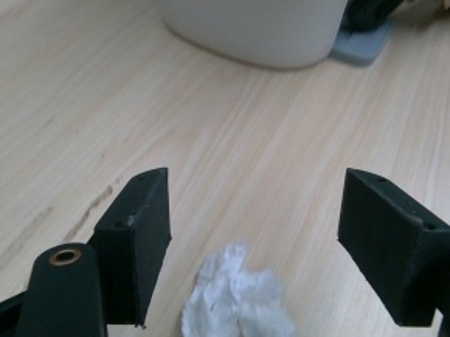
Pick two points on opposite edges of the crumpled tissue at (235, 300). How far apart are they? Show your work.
Actual size: about 4.4 cm
Endpoints: (188, 300), (281, 300)
Size in pixels = 281 - 188 = 93 px
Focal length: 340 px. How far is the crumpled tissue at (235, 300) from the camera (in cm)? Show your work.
Distance from the camera = focal length * actual size / size in pixels = 340 * 4.4 / 93 = 16.1 cm
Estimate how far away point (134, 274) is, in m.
0.07
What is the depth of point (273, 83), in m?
0.27
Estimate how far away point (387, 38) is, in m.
0.29
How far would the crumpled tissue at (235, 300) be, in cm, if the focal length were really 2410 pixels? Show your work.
Distance from the camera = focal length * actual size / size in pixels = 2410 * 4.4 / 93 = 114.0 cm
